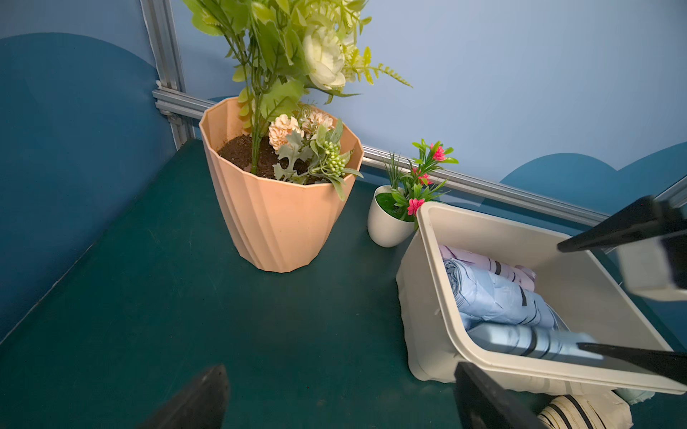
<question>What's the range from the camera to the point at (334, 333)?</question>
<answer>33.1 cm</answer>
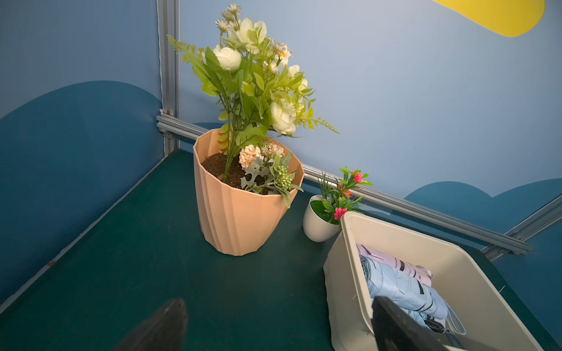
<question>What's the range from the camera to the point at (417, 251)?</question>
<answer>41.8 cm</answer>
